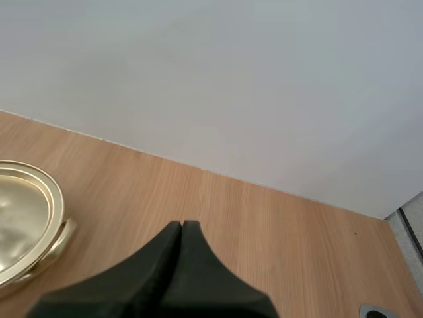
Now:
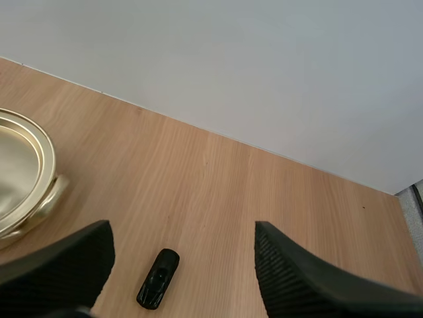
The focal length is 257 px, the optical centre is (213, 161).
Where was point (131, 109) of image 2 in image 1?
[131, 153]
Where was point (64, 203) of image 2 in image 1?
[70, 246]
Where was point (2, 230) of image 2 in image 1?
[15, 274]
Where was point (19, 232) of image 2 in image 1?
[30, 275]
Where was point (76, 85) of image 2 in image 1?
[80, 134]
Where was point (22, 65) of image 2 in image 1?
[32, 119]
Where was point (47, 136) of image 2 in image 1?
[56, 184]
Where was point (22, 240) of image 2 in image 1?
[30, 284]
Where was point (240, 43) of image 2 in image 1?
[225, 92]
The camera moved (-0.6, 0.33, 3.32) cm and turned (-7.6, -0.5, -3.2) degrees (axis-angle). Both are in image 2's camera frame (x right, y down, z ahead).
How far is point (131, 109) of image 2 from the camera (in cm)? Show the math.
Same point in image 1: (131, 153)
Lens distortion: small
Corrected for the turn = (131, 153) rotated by (7.6, 0.5, 3.2) degrees = (134, 114)
Parallax in y = 114 - 109 = 5 px, too small to triangulate
Depth ~ 45.0 cm
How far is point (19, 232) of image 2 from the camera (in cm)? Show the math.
Same point in image 1: (30, 275)
Lens distortion: small
Corrected for the turn = (30, 275) rotated by (7.6, 0.5, 3.2) degrees = (37, 226)
Parallax in x = 37 - 19 = 18 px
Pixels from centre = 37 - 213 = -176 px
Depth = (focal length * move right - pixels from centre * move ahead) / parallax = (257 * (-0.6) - (-176) * 3.32) / 18 = (-154.2 - (-584.32)) / 18 = 430.12 / 18 = 23.9 cm
